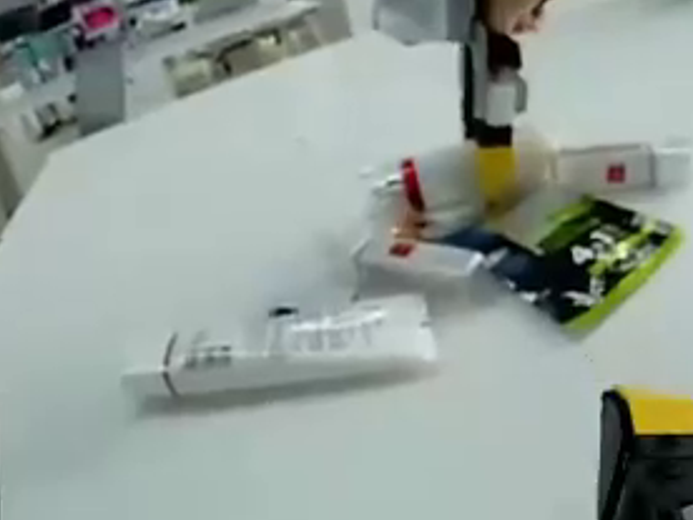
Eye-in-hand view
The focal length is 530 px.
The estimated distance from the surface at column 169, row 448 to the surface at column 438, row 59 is 726 millimeters.
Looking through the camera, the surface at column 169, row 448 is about 277 millimeters away.
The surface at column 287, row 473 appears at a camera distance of 251 millimeters.
